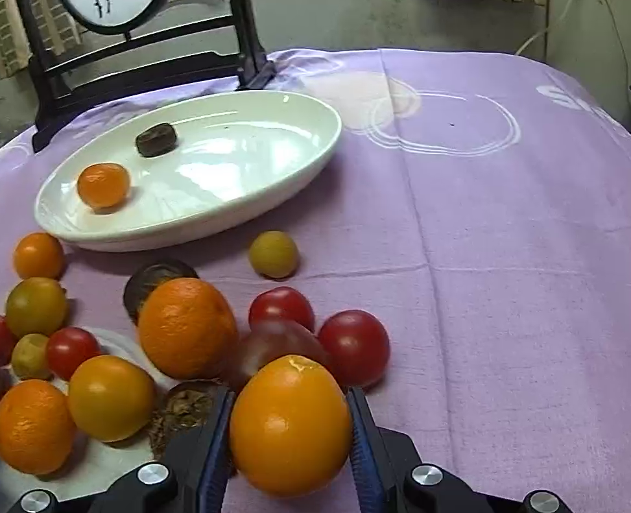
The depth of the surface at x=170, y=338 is 149 mm.
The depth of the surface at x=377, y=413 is 151 mm.
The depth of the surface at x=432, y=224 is 238 mm.
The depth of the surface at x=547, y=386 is 145 mm.
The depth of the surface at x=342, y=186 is 281 mm.
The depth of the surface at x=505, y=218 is 233 mm.
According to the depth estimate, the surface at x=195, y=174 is 311 mm from the camera.
